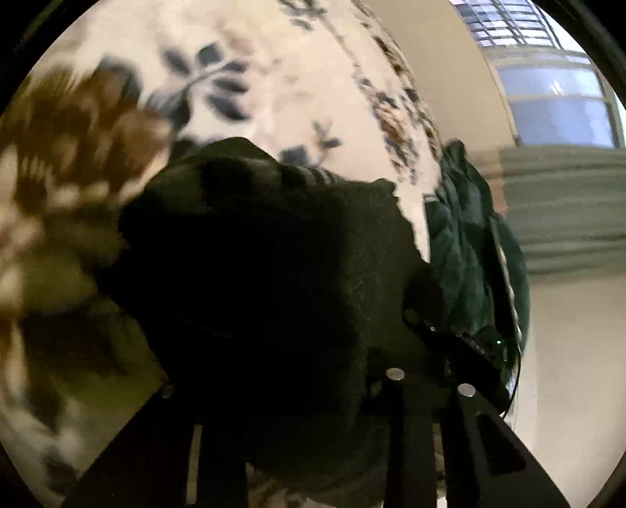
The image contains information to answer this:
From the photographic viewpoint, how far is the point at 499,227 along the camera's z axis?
16.50 inches

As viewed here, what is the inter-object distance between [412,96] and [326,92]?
1.644 feet

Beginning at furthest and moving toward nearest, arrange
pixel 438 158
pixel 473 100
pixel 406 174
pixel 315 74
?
pixel 473 100, pixel 438 158, pixel 406 174, pixel 315 74

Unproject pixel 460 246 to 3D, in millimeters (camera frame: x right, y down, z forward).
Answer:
(315, -37, 455)

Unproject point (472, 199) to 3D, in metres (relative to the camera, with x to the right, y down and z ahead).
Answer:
(0.455, -0.186, 0.572)

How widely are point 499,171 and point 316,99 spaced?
128.1cm

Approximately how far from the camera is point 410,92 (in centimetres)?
51.0

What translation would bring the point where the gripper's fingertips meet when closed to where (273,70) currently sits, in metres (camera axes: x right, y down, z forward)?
(-0.031, -0.181, 0.005)

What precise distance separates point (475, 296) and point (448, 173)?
0.44m

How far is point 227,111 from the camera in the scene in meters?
0.11

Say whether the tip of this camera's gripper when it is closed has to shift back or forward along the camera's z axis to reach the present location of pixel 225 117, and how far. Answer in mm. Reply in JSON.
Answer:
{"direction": "back", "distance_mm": 24}

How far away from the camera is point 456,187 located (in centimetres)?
61.2

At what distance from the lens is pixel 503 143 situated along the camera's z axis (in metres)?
0.89

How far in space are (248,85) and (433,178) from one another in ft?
1.79

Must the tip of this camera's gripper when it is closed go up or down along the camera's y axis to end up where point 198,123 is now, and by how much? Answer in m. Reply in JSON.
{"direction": "up", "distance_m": 0.104}

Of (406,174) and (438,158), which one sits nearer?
(406,174)

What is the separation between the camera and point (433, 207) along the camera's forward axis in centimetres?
44.5

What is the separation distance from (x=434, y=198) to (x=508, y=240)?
210 mm

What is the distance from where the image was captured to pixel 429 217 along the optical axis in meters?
0.44

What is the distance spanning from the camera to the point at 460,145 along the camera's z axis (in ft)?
2.56

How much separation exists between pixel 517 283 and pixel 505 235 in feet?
0.37

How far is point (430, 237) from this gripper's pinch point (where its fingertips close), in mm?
399

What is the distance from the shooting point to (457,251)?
43.9 cm

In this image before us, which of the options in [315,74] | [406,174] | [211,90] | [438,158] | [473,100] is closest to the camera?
[211,90]

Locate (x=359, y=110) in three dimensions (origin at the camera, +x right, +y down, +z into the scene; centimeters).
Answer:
(5.5, -19.0, 25.1)

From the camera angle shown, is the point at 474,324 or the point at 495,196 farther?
the point at 495,196
